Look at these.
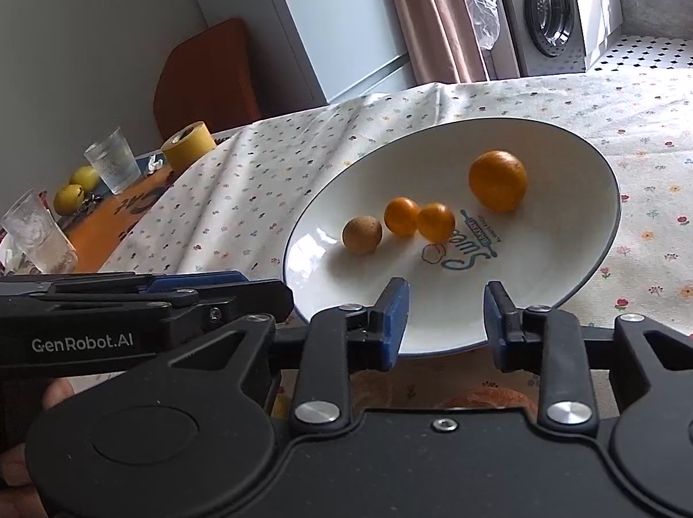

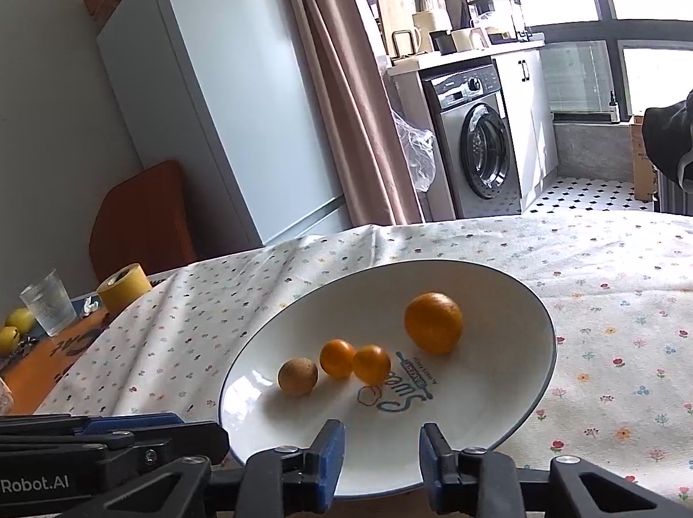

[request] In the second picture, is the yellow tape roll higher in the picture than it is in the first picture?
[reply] no
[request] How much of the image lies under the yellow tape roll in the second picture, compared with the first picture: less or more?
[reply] less
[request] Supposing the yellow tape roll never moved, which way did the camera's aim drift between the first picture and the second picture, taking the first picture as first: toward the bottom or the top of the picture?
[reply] the top
